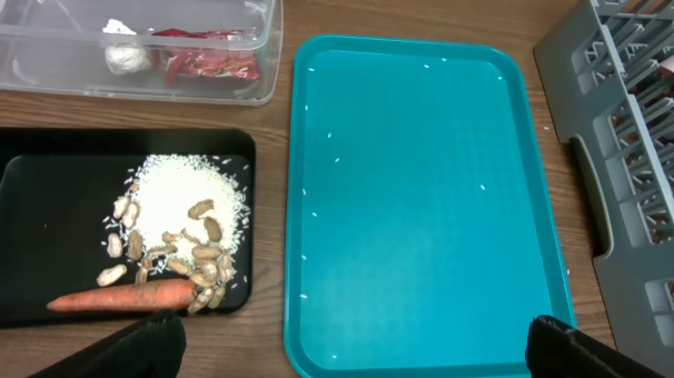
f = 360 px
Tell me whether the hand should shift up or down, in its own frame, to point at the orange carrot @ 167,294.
down
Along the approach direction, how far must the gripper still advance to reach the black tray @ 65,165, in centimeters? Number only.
28.1
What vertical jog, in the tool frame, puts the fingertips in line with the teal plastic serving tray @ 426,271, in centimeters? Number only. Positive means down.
16.6
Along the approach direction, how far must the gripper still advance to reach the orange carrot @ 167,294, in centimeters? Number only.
18.1
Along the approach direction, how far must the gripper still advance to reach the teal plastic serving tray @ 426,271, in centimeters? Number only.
24.4
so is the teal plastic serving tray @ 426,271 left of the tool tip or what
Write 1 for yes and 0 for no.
0
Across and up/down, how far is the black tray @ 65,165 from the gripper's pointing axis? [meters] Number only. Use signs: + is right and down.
(-0.305, 0.059)
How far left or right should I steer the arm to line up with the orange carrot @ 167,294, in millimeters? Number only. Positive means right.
-170
